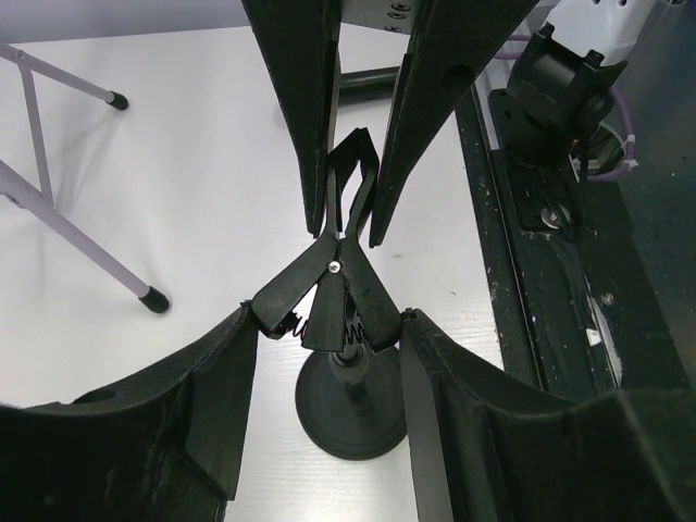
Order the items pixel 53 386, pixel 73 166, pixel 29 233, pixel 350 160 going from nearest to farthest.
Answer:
pixel 350 160 < pixel 53 386 < pixel 29 233 < pixel 73 166

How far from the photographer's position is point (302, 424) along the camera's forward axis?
1.212 ft

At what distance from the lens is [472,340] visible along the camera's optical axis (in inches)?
15.78

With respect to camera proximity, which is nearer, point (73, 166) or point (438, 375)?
point (438, 375)

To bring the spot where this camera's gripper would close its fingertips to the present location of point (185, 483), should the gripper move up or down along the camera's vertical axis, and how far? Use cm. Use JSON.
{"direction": "down", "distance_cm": 2.3}

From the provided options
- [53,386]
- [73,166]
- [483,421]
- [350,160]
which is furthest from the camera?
[73,166]

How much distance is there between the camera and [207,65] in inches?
23.01

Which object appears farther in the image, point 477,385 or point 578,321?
point 578,321

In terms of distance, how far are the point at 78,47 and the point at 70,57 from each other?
0.83 inches

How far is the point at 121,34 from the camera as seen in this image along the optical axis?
648 millimetres

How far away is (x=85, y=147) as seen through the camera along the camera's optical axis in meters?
0.532

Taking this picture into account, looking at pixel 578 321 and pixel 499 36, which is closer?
pixel 499 36

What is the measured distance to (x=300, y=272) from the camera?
14.2 centimetres

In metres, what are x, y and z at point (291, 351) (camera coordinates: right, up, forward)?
(-0.056, -0.081, 0.405)

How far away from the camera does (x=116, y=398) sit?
0.242ft

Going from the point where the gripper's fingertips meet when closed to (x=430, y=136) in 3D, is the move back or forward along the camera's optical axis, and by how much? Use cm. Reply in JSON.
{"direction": "back", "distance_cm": 2.6}

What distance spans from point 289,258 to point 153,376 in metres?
0.363

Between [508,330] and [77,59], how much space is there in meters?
0.683

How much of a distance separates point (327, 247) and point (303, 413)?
269 millimetres

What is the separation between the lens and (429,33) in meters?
0.095

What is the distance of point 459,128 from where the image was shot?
51.4 cm

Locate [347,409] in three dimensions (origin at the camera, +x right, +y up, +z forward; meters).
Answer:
(-0.003, -0.125, 0.370)

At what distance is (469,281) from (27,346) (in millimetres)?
447

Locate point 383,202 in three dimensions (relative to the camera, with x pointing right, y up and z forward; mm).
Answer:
(11, 22, 148)

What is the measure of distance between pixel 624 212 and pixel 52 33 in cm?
82.6

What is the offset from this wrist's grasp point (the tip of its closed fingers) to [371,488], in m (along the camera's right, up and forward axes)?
(0.023, -0.166, 0.202)

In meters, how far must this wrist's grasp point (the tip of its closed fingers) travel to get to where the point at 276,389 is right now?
0.266
